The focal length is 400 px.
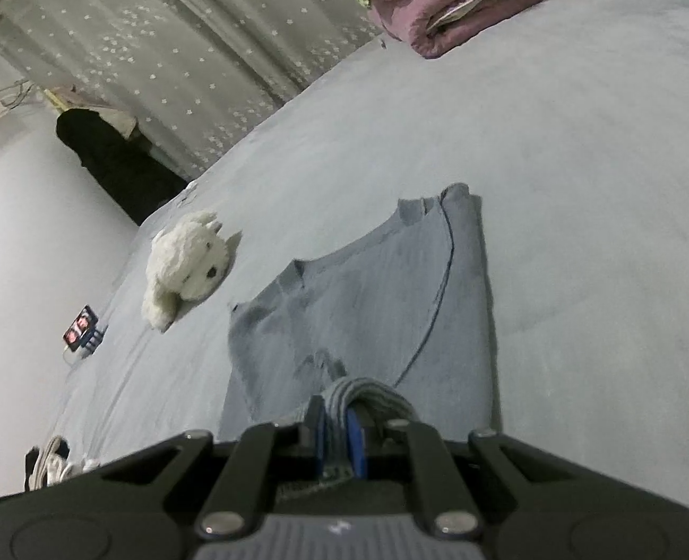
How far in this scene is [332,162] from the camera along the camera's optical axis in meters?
0.661

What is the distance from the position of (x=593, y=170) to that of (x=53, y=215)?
2.591 m

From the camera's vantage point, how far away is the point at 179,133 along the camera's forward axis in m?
2.388

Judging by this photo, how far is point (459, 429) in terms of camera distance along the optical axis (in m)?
0.219

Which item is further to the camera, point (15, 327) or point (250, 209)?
point (15, 327)

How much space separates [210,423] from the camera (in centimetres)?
40.9

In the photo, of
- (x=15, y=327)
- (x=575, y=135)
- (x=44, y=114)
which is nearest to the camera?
(x=575, y=135)

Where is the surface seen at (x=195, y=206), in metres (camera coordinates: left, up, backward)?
(0.498, 0.252, -1.244)

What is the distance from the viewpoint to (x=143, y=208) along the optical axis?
2.455 m

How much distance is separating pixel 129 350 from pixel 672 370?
36.65 inches

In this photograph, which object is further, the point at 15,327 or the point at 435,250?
the point at 15,327

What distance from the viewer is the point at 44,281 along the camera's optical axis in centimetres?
170.0

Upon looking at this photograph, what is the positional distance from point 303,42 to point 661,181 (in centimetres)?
234.6

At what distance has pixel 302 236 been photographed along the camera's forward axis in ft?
1.802

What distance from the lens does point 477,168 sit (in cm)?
38.2

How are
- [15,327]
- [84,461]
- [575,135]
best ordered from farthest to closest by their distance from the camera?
[15,327] → [84,461] → [575,135]

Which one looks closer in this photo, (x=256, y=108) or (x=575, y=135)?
(x=575, y=135)

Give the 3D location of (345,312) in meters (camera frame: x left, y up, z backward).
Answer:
(-0.001, -0.030, -0.364)

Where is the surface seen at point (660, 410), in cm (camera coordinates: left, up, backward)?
(-16.5, -6.3, -14.7)

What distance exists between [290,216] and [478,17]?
1.864ft

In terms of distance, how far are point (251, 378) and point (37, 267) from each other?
6.781 feet

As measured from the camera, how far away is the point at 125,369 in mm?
734

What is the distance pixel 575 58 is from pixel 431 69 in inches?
12.96
